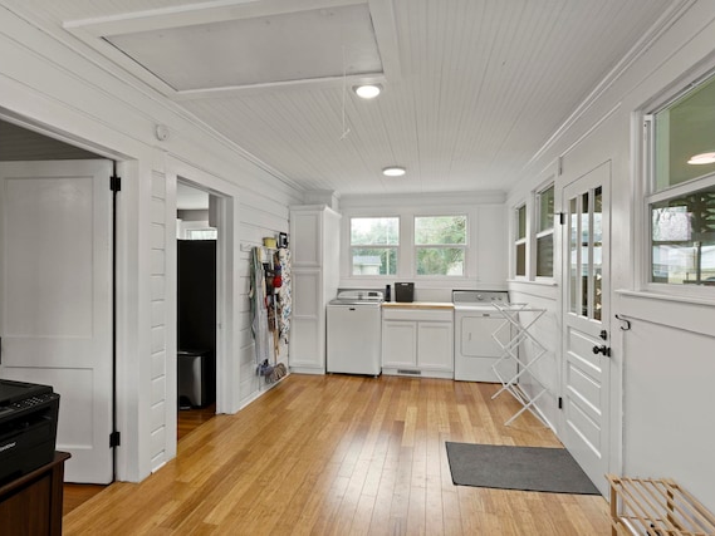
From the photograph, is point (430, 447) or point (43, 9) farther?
point (430, 447)

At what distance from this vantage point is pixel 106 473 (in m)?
2.46

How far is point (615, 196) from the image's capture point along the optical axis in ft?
7.52

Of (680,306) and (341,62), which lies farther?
(341,62)

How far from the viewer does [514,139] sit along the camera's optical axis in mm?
3472

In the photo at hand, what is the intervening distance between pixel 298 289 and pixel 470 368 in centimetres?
234

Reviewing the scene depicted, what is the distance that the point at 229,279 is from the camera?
369 cm

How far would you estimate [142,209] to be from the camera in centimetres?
248

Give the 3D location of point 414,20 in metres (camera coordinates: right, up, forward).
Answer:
(0.24, 1.08, 1.79)

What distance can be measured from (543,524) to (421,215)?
14.0 ft

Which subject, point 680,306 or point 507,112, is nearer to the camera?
point 680,306

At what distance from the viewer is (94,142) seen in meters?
2.13

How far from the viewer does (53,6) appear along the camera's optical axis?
169cm

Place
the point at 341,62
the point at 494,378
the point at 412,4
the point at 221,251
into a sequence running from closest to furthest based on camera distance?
the point at 412,4
the point at 341,62
the point at 221,251
the point at 494,378

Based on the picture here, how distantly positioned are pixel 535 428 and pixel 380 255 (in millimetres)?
3173

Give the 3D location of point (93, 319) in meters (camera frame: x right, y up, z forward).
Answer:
(-1.58, -0.31, 2.42)

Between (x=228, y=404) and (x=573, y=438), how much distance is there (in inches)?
112

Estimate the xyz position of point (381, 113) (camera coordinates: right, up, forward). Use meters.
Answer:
(0.17, 1.08, 2.87)

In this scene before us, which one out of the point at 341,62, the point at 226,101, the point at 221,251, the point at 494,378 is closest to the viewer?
the point at 341,62

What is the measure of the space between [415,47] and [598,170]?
4.51ft

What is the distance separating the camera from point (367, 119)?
2986 mm

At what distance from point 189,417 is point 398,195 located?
3.87 metres

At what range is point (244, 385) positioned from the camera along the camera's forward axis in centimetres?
398
